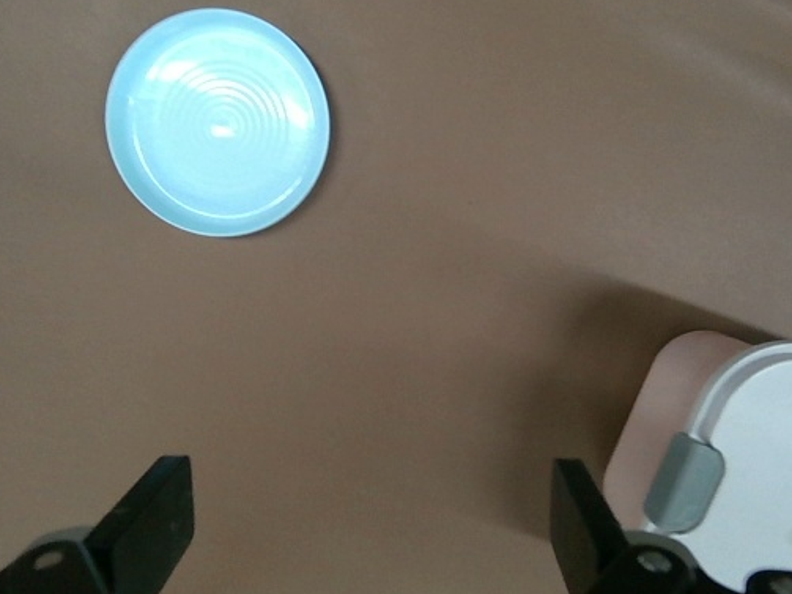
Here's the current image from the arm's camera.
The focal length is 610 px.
How far off is the blue plate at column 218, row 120 from the hand's fingertips, in m? Reply in plain English.
The gap between the jaw tips and the blue plate is about 0.423 m.
